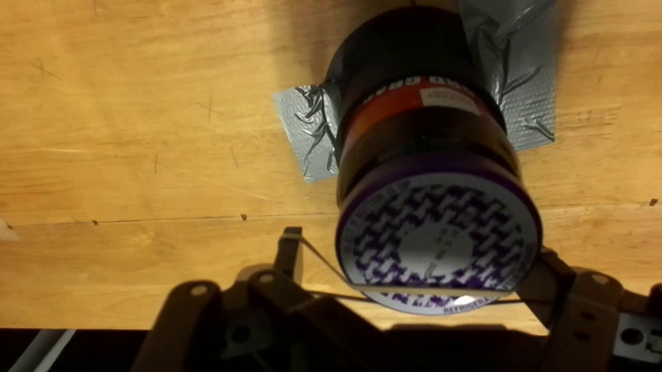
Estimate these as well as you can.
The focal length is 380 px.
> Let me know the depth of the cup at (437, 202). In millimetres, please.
115 millimetres
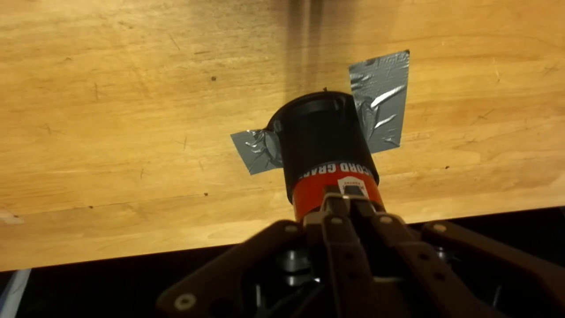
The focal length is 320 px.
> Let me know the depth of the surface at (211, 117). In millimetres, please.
288 millimetres
